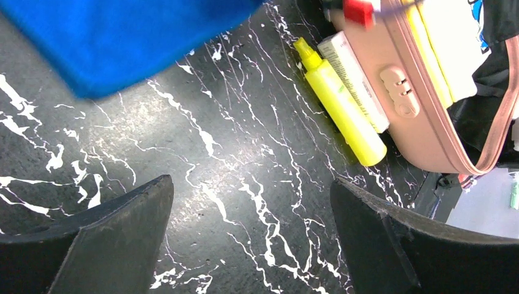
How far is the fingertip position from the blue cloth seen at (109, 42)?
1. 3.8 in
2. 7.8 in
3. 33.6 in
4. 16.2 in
2. 7.8 in
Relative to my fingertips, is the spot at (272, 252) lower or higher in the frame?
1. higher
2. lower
2. lower
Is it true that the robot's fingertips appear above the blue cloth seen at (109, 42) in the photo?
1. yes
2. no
2. no
